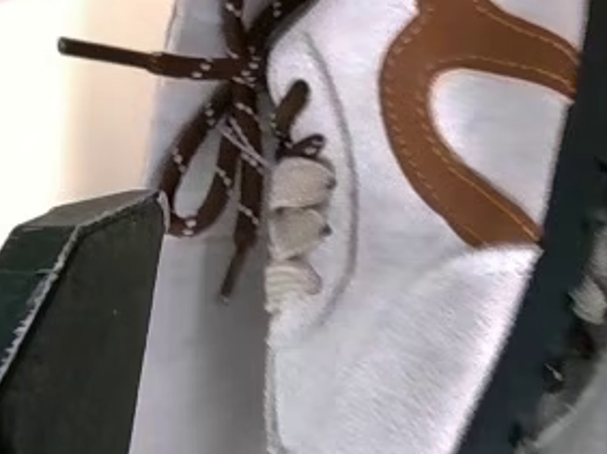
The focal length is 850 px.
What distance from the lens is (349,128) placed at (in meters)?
0.15

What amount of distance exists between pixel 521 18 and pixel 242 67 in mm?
60

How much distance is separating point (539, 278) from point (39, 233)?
0.260 feet

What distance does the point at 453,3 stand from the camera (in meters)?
0.14

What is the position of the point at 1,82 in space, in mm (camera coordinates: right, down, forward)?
(-111, -54, 318)

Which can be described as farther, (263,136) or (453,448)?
(263,136)

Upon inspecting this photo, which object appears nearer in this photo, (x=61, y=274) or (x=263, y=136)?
(x=61, y=274)

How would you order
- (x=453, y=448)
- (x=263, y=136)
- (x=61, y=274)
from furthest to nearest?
(x=263, y=136) > (x=453, y=448) > (x=61, y=274)

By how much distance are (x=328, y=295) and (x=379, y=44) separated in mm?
46

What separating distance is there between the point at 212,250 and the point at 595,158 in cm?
8.9

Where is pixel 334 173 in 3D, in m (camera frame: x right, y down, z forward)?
(0.006, -0.010, 0.154)

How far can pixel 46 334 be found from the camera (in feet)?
0.22

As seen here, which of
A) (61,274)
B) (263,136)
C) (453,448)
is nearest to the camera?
(61,274)

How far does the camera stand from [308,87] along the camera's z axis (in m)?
0.16

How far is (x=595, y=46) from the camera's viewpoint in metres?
0.14

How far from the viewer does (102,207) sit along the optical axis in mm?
93

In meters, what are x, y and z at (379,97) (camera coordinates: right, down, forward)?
(0.014, -0.023, 0.151)

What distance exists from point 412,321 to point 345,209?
0.082 feet

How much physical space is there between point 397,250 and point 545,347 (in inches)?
1.17

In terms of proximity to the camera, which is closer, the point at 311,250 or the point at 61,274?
the point at 61,274

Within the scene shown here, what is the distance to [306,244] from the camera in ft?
0.51

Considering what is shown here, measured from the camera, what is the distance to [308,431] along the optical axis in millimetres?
152

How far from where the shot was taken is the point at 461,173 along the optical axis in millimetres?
140
